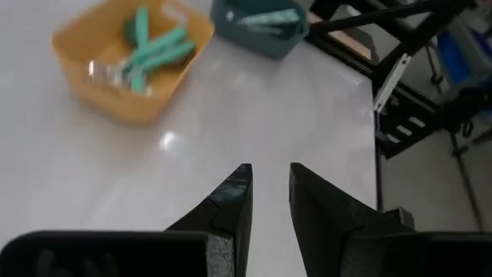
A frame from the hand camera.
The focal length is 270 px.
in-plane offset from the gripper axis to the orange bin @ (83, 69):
183 millimetres to the left; 18 millimetres up.
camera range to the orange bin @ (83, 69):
289 millimetres.
